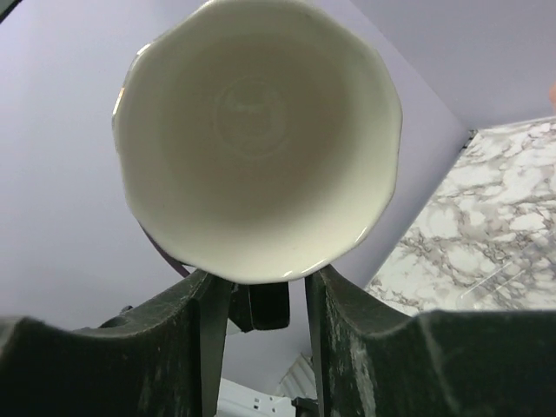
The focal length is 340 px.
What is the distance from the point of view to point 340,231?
0.097m

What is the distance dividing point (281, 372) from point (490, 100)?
2.704ft

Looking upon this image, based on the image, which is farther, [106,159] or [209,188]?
[106,159]

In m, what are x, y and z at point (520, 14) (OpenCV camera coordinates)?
(0.420, -0.344, 0.588)

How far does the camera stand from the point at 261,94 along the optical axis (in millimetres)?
112

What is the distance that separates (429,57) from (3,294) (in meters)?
1.039

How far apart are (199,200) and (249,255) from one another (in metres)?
0.022

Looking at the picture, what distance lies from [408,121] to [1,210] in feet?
3.003

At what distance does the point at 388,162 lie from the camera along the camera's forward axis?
3.56 inches

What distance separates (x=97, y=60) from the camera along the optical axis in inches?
25.62

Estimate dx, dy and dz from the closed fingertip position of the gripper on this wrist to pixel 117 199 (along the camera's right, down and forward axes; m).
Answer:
(-0.324, -0.043, 0.536)

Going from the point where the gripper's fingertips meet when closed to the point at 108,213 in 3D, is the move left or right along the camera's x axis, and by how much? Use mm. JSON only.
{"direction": "left", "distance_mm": 342}

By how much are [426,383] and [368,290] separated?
0.823m

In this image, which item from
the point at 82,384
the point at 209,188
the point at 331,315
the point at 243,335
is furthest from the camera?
the point at 243,335

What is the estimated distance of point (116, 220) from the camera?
688mm

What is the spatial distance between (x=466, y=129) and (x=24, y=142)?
3.406ft

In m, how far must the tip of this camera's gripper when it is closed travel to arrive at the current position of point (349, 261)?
0.740

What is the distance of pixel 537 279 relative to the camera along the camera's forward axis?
51.9cm

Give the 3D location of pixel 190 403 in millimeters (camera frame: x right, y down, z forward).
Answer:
(-22, 47, 83)

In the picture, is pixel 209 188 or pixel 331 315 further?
pixel 209 188

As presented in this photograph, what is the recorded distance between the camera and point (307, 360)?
825mm

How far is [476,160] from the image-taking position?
0.806 m

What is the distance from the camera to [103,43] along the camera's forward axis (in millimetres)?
651

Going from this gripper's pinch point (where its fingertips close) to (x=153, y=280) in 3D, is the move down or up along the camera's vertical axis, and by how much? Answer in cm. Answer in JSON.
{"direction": "down", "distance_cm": 12.7}

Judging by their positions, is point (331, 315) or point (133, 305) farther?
point (133, 305)

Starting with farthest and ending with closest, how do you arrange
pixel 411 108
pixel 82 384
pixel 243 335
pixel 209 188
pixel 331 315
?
1. pixel 411 108
2. pixel 243 335
3. pixel 209 188
4. pixel 331 315
5. pixel 82 384

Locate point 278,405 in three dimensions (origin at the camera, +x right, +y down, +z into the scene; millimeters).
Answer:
(-4, 301, 524)
